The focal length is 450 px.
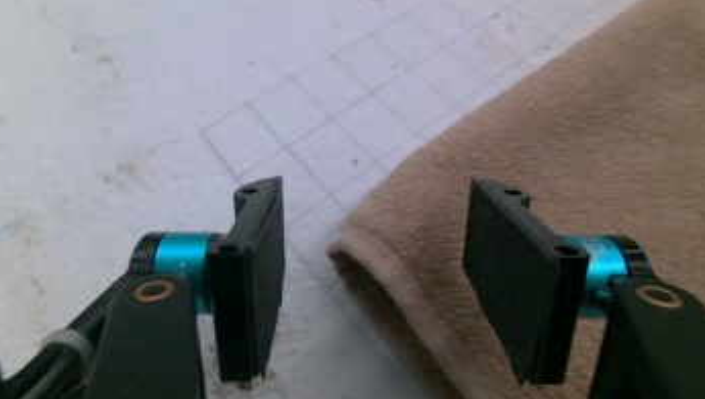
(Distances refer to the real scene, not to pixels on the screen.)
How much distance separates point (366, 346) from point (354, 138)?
0.070 m

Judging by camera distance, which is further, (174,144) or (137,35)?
(137,35)

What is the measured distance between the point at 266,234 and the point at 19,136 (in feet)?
0.391

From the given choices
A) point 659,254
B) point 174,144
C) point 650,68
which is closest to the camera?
point 659,254

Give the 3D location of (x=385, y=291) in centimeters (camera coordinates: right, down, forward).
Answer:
(0.8, 2.2, 10.6)

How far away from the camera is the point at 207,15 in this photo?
18.0 cm

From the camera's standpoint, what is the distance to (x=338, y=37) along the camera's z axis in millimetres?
177

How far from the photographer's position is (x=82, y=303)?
0.394 feet

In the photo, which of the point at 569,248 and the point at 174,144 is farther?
the point at 174,144

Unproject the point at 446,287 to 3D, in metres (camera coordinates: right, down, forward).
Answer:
(0.021, 0.020, 0.103)

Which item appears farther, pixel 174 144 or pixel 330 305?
pixel 174 144

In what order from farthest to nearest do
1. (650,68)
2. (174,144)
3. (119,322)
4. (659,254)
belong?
(650,68)
(174,144)
(659,254)
(119,322)

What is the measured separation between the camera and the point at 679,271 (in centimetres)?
11.5

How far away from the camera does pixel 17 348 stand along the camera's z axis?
113mm

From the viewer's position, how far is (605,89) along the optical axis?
0.158 m

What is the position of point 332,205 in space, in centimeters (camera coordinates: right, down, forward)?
(-0.7, 0.2, 14.0)

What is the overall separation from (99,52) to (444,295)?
0.514 feet

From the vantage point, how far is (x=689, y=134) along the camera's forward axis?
5.97 inches

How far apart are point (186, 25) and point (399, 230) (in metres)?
0.129

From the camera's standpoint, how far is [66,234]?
12.9cm

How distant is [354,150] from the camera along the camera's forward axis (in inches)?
5.96

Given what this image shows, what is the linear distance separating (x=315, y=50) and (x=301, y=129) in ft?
0.130

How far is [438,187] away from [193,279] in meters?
0.068
